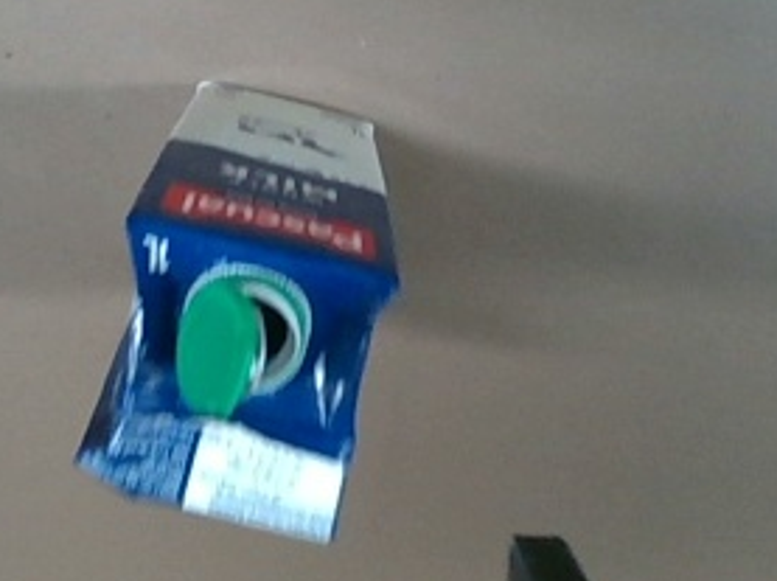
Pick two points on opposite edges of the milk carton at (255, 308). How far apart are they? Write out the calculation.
Actual size ≈ 6.0 cm
Edge pixels: (138, 281), (370, 336)
Size in pixels = sqrt((370 - 138)^2 + (336 - 281)^2) = 238 px
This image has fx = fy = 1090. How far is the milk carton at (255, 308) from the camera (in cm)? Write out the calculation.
Depth = focal length * actual size / size in pixels = 1090 * 6.0 / 238 = 27.5 cm
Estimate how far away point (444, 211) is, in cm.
46.4
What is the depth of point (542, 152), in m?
0.46
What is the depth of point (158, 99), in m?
0.46
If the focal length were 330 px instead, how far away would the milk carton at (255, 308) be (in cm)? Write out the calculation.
Depth = focal length * actual size / size in pixels = 330 * 6.0 / 238 = 8.3 cm
